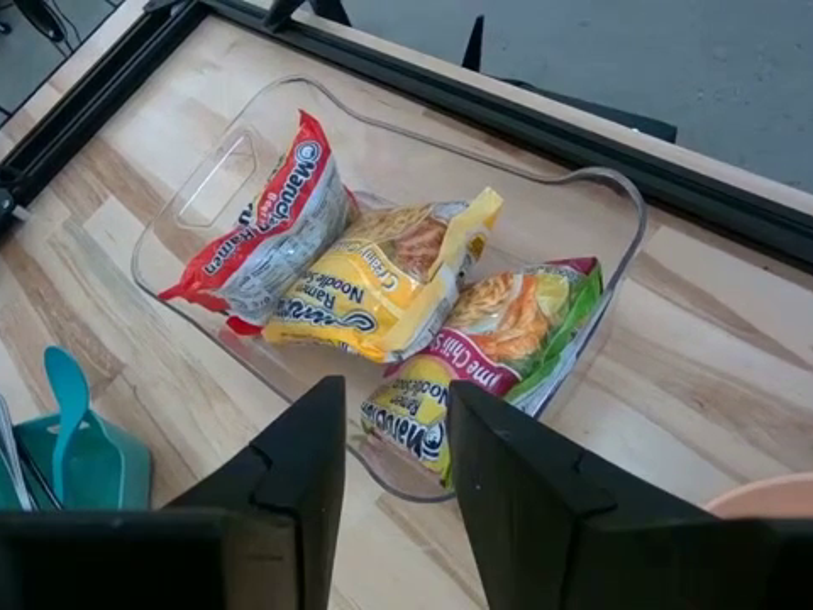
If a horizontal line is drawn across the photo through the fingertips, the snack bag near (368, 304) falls above it.
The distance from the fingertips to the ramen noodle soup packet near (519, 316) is 15 centimetres.
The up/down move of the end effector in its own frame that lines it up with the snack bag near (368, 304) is 4 centimetres down.
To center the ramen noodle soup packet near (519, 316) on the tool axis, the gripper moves 7 centimetres right and 3 centimetres down.
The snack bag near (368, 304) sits 18 centimetres from the gripper's fingertips.
